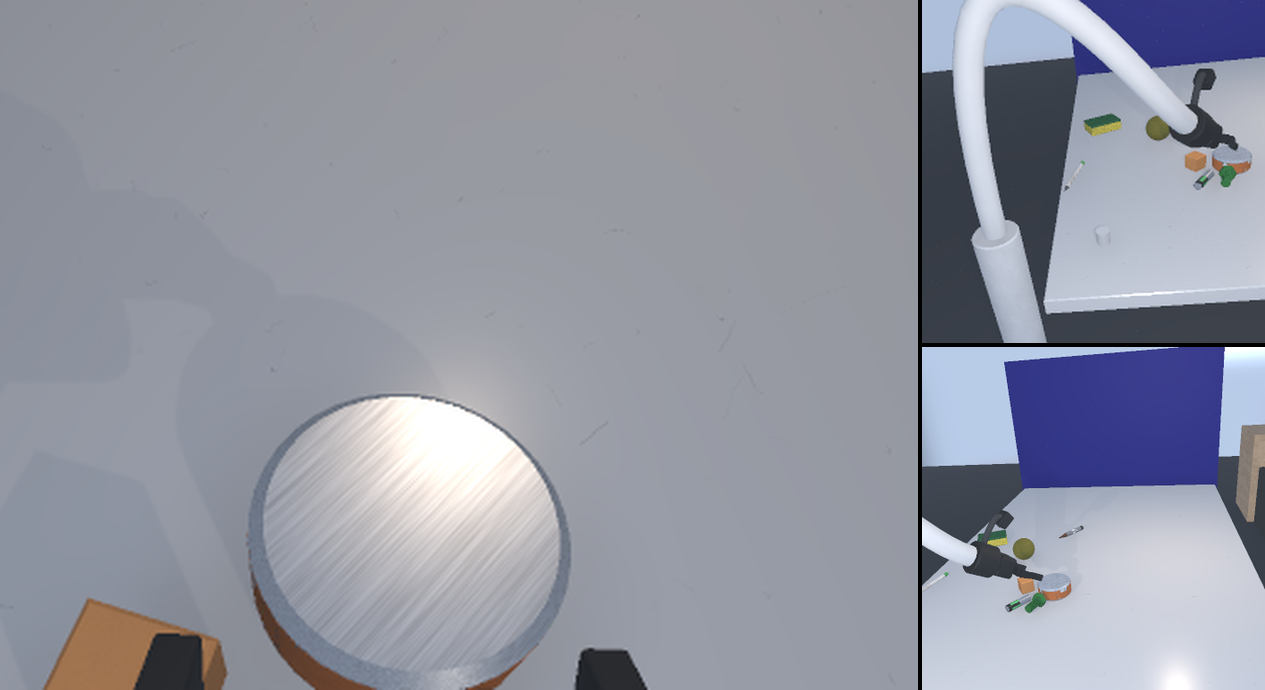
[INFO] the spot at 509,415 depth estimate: 27 cm.
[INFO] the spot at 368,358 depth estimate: 27 cm.
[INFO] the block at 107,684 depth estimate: 16 cm.
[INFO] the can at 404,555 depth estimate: 19 cm.
